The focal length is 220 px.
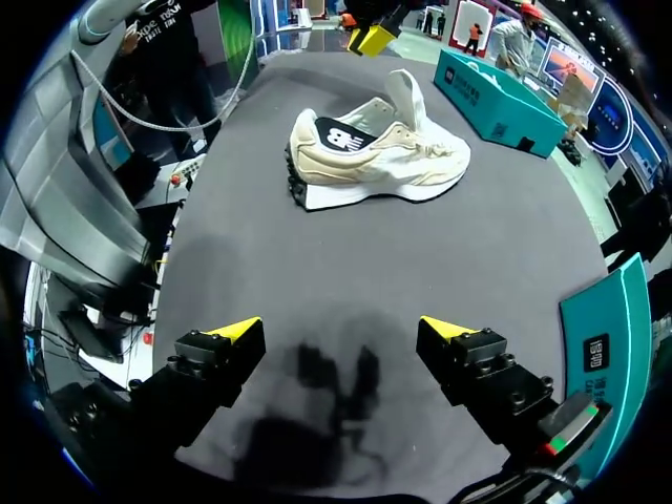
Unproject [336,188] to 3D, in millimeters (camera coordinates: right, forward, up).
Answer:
(-5, 276, 67)

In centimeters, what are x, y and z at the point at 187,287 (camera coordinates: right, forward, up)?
(-19.8, 23.4, -5.9)

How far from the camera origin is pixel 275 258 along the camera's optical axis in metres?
0.258

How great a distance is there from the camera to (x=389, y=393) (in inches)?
7.39

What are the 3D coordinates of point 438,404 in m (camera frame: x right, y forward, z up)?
(0.108, 0.177, -0.180)

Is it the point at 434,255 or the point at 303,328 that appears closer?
the point at 303,328

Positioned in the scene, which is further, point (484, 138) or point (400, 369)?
point (484, 138)

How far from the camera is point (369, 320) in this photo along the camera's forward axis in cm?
22.7

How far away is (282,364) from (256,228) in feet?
0.567

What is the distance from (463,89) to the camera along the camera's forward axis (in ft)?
1.419

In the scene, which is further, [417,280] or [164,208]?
[164,208]

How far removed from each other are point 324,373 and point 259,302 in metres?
0.105

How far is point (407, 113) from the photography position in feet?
0.748

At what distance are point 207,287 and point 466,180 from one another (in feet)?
1.424

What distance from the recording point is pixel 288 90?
0.487 metres

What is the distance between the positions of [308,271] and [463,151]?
0.292m

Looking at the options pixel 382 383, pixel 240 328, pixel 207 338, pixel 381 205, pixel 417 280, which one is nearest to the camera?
pixel 207 338

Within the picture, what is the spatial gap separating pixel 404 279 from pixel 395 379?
115 millimetres

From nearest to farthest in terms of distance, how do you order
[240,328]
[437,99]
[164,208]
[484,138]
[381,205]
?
[240,328] < [381,205] < [484,138] < [437,99] < [164,208]

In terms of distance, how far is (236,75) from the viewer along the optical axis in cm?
214.6

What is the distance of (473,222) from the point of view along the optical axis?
295mm

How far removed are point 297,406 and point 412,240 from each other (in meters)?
0.238

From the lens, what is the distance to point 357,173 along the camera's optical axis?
0.251 metres
